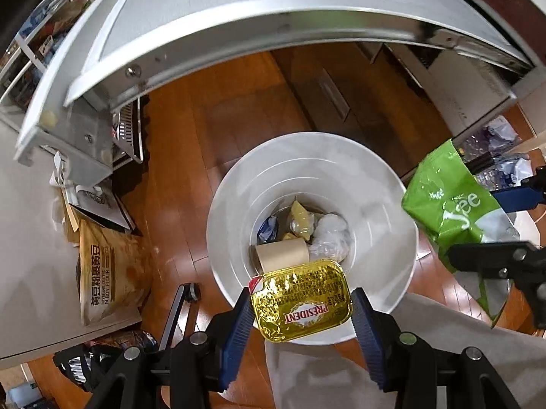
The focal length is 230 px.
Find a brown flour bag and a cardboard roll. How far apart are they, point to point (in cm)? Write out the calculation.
Brown flour bag: pixel (110, 272), depth ≈ 47.3 cm
Cardboard roll: pixel (281, 253), depth ≈ 42.3 cm
Offset across the image ≈ 48.7 cm
Depth offset = 47.3 − 42.3 = 5.0 cm
Total distance = √(offset across the image² + depth offset²) = √(48.7² + 5.0²) = 49.0 cm
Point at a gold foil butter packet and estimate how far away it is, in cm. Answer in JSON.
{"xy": [301, 299], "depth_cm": 11.0}
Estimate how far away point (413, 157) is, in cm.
37.2
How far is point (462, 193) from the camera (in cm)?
10.5
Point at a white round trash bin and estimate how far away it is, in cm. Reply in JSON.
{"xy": [265, 173], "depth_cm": 33.4}
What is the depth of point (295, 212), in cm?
44.0
